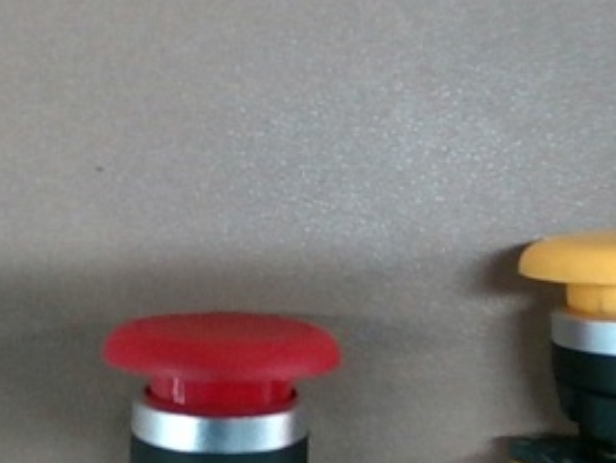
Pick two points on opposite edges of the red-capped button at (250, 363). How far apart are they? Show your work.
Physical size ~ 3.5 cm
Edge pixels: (110, 363), (336, 363)
Apparent size = 336 - 110 = 226 px
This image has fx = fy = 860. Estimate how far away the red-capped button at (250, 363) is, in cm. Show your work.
Depth = focal length * physical size / apparent size = 860 * 3.5 / 226 = 13.3 cm
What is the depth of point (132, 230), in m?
0.156
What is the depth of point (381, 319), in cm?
15.7
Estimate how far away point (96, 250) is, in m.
0.156
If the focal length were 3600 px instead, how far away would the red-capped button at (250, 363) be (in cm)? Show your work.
Depth = focal length * physical size / apparent size = 3600 * 3.5 / 226 = 55.8 cm
